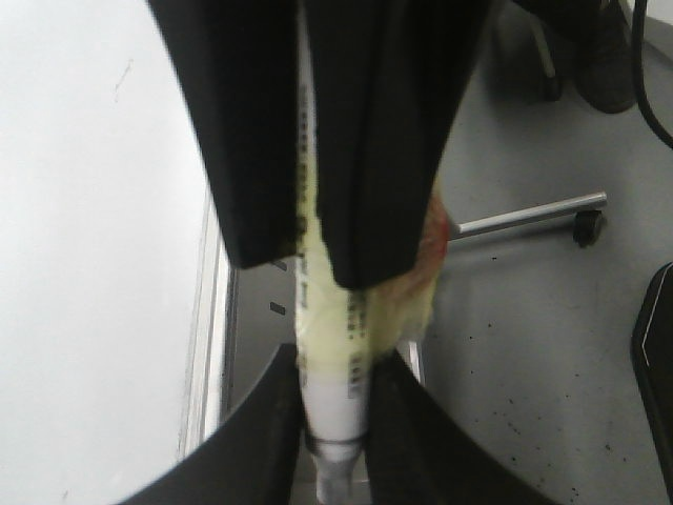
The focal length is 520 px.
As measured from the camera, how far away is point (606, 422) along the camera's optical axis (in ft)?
2.889

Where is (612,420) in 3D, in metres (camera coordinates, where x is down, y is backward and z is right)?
(0.317, -0.879, 0.462)

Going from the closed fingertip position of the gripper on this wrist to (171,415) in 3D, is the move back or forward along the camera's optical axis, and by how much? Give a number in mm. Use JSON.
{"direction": "forward", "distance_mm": 147}

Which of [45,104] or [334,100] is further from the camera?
[45,104]

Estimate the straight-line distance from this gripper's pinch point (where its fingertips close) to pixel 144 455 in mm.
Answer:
181

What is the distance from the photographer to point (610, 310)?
94.4 centimetres

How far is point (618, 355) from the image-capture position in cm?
91.2

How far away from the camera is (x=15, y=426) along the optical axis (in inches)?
9.57

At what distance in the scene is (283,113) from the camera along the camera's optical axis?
87mm

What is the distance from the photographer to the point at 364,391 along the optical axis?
0.104 metres

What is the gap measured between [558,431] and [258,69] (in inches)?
38.57

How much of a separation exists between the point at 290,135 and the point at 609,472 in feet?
3.203

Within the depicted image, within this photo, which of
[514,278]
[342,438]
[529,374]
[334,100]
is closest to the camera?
[334,100]

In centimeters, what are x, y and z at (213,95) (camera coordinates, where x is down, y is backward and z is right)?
(-2.2, -8.3, -2.0)

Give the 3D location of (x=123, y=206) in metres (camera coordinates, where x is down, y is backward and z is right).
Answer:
(-0.014, -0.301, -0.123)

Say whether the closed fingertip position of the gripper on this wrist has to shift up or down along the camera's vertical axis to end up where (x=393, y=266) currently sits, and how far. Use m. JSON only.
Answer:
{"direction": "up", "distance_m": 0.027}

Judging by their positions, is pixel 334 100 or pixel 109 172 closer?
pixel 334 100

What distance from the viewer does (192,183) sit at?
320 mm

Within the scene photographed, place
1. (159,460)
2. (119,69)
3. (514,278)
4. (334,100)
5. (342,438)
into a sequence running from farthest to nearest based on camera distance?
(514,278), (119,69), (159,460), (342,438), (334,100)

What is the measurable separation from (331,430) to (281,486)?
42 millimetres

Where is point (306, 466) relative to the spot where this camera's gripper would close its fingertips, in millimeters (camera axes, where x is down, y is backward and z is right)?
(36, -37, -9)

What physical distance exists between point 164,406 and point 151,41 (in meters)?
0.240

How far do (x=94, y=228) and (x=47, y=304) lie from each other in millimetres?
47

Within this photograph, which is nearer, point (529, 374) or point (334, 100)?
point (334, 100)

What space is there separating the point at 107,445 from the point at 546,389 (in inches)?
33.57

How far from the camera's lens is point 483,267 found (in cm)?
105.2

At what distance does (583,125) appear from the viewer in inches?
43.22
